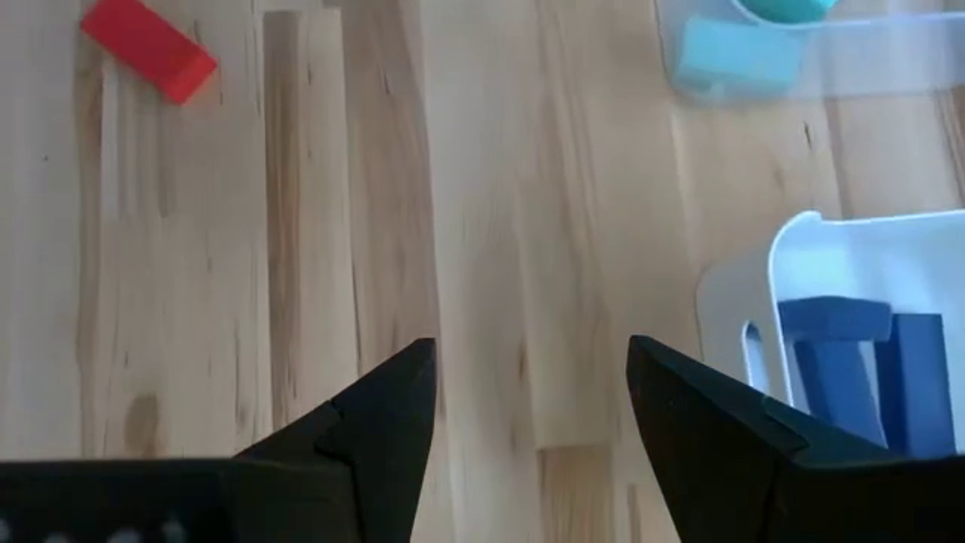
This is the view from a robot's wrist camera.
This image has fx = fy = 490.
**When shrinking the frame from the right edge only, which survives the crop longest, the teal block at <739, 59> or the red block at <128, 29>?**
The red block

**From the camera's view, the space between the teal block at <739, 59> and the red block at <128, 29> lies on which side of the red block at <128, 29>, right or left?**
Right

